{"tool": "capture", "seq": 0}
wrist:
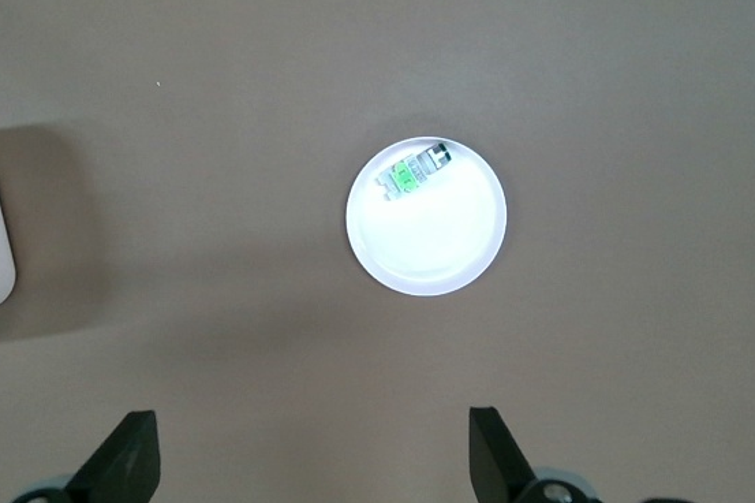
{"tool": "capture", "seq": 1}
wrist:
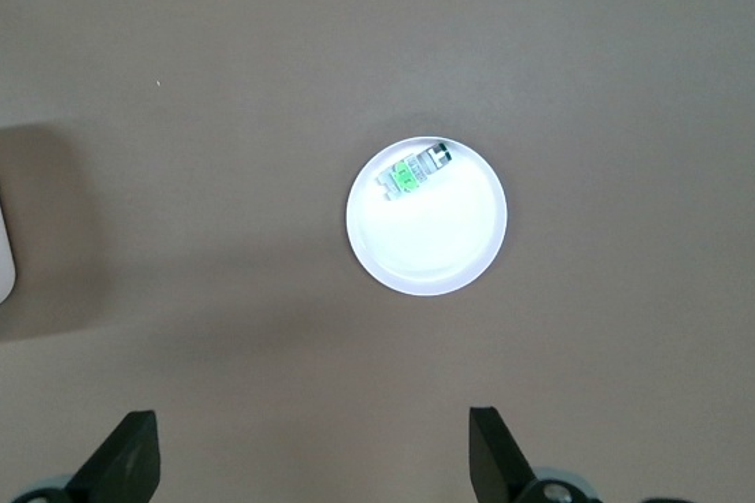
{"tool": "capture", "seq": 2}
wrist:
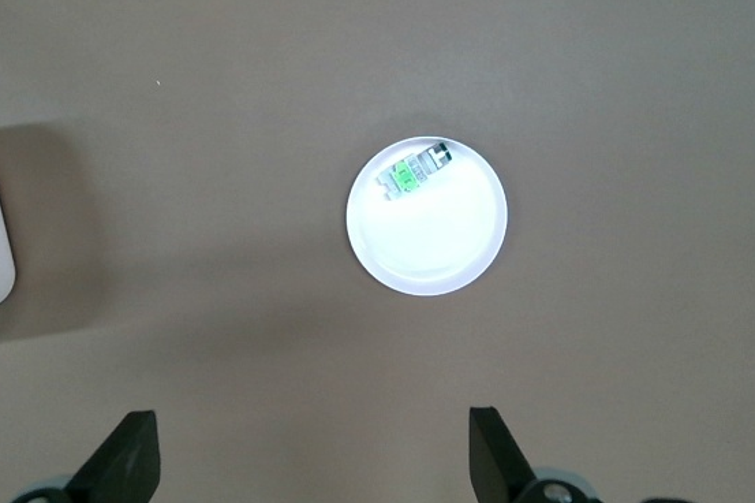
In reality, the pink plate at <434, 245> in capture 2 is 18.6 cm wide.
